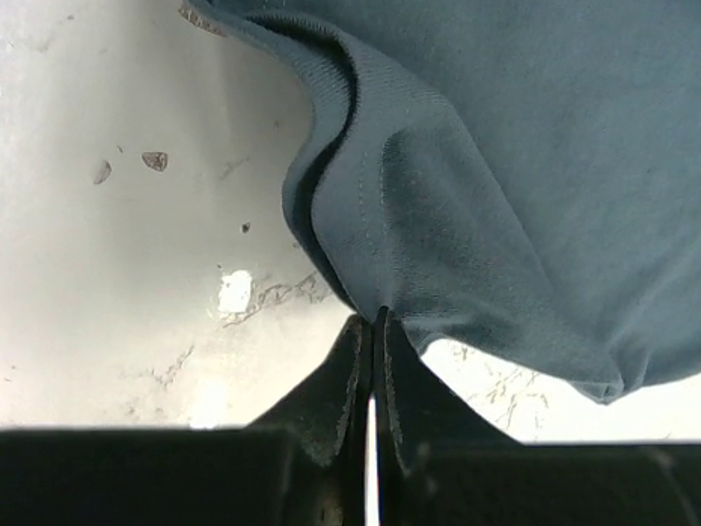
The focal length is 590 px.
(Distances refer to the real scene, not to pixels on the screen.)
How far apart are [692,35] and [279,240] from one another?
0.449 feet

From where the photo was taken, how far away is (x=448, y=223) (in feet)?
0.496

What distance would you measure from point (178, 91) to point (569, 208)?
0.400 feet

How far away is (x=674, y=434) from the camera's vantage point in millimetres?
290

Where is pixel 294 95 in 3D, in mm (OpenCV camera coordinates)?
(-13, -39, 139)

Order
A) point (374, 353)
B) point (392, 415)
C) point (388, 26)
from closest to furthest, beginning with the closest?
point (392, 415)
point (374, 353)
point (388, 26)

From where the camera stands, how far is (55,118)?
124mm

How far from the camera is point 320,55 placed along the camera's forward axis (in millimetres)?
124

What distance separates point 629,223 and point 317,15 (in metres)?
0.128

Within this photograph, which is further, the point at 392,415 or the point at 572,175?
the point at 572,175

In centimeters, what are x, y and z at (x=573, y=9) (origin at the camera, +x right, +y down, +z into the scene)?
(5.9, -6.7, 15.3)

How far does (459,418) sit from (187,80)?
92 mm

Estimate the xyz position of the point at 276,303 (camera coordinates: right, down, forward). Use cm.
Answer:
(-2.0, 1.1, 16.6)

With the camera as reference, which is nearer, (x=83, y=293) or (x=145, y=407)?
(x=83, y=293)

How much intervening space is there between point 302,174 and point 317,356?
0.223 feet

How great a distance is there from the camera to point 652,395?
0.864ft

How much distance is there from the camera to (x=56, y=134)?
126mm

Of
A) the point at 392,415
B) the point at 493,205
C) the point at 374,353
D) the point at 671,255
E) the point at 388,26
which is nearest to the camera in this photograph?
the point at 392,415

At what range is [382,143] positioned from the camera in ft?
0.456

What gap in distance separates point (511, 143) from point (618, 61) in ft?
0.130

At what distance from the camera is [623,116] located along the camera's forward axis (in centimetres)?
17.5

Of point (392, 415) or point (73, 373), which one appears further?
point (73, 373)

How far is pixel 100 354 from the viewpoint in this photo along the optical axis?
15.4 centimetres
